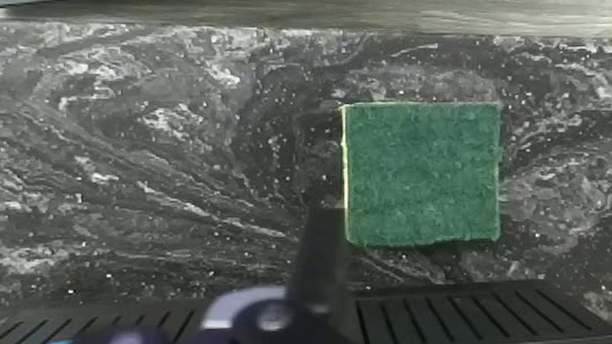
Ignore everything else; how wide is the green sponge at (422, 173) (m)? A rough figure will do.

Around 0.08 m.

